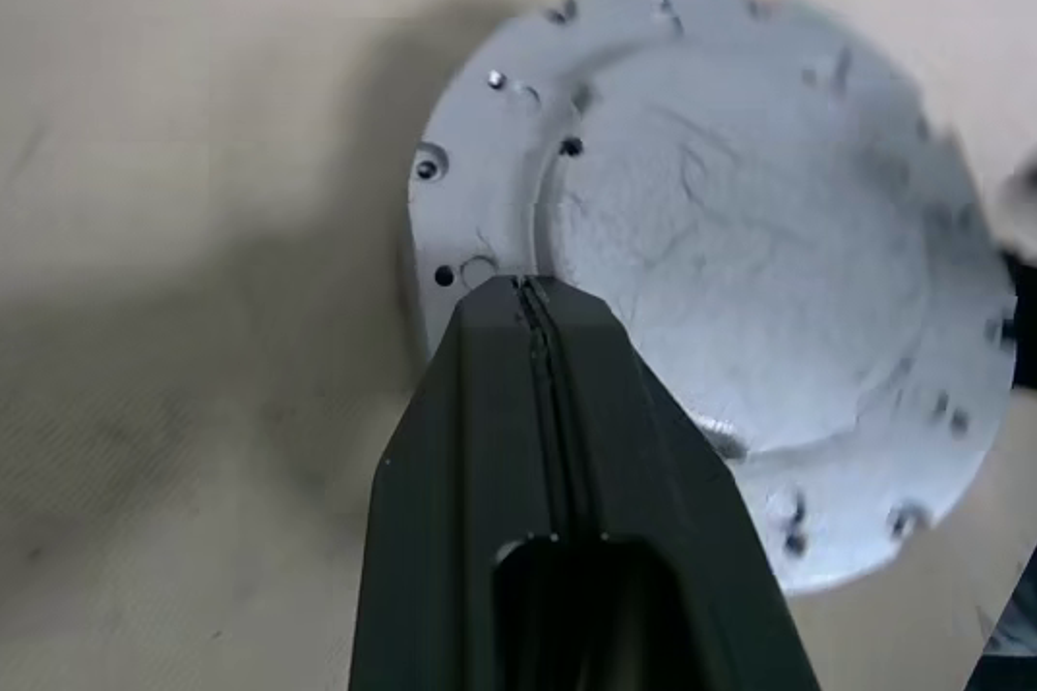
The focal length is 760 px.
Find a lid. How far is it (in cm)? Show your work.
Location: (745, 256)
Endpoints: (457, 74), (997, 429)
Size in pixels = √((997 − 457)² + (429 − 74)²) = 646 px
Real size ≈ 10.0 cm
Depth = focal length × real size ÷ size in pixels = 760 × 10.0 ÷ 646 = 11.8 cm
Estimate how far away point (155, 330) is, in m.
0.108
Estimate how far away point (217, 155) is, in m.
0.121
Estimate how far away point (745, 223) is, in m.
0.114
